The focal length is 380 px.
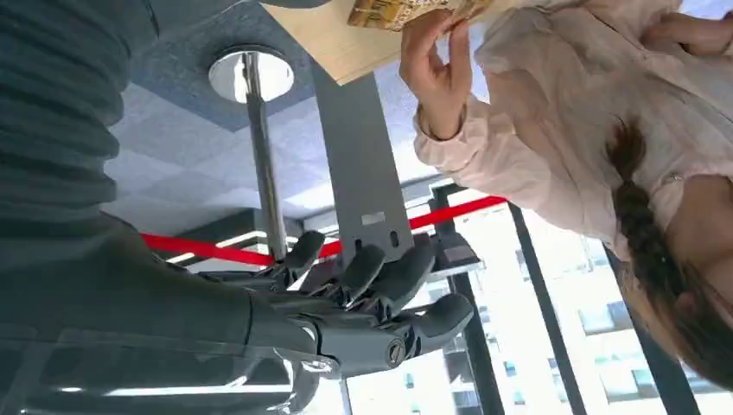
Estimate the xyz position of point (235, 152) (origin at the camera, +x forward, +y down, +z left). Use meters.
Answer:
(2.260, -0.348, 0.798)

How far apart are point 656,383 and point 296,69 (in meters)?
3.181

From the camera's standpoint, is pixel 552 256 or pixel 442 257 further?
pixel 552 256

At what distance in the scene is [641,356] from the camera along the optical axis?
2.750 meters

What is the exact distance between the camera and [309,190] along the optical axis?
3.086 meters

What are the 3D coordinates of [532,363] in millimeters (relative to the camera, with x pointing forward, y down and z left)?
(3050, 1262, -1359)

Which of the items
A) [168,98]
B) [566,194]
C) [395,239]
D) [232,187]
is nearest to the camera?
[566,194]

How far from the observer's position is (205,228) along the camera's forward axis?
137.33 inches

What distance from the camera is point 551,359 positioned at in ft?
9.852

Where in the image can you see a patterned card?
[406,11]

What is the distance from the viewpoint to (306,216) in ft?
12.330

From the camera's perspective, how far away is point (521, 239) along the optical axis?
3.254 meters

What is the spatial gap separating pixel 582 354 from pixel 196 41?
328.0 cm

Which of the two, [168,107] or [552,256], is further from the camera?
[552,256]

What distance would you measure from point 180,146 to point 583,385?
10.836 ft

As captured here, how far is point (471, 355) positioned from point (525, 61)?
118.82 inches

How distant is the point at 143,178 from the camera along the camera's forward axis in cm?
235.7

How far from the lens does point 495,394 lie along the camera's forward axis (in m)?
3.118
